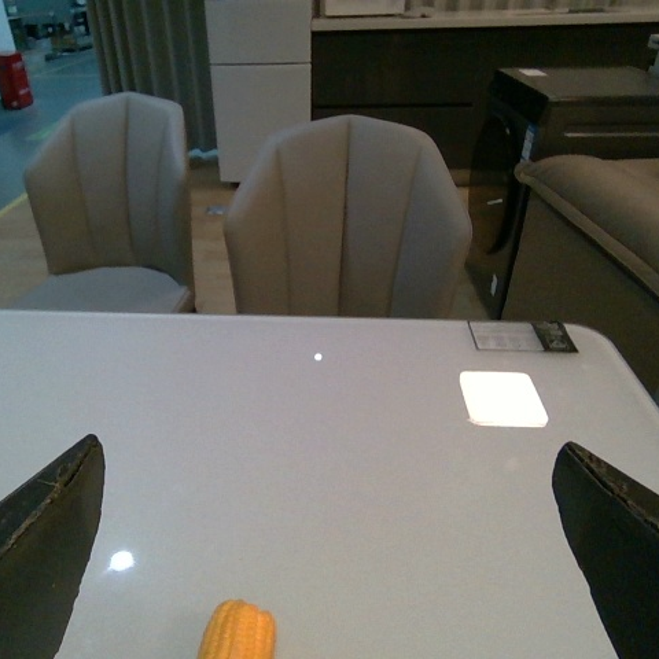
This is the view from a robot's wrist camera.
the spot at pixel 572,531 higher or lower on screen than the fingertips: Lower
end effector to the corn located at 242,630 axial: 0.14m
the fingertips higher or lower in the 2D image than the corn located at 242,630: Higher
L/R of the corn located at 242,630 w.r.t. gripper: Left
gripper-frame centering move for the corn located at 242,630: 0.04m to the left; 0.28m down
